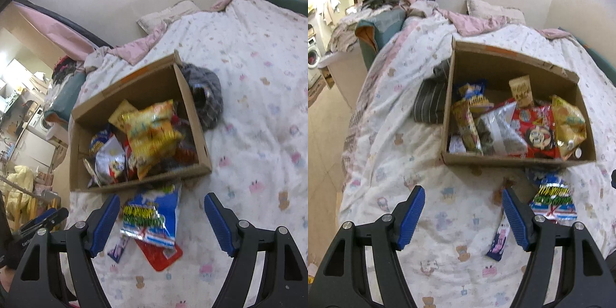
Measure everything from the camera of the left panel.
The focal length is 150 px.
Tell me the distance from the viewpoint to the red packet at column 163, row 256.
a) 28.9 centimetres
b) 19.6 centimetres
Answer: b
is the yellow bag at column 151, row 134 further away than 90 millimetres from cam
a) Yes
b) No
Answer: a
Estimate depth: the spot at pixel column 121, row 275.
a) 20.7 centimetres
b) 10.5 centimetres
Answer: a
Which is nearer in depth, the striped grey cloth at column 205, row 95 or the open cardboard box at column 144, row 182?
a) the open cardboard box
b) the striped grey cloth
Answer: a
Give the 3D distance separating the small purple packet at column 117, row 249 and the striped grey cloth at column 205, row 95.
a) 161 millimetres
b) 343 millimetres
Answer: b
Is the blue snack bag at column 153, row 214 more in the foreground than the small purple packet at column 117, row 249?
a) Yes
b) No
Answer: a
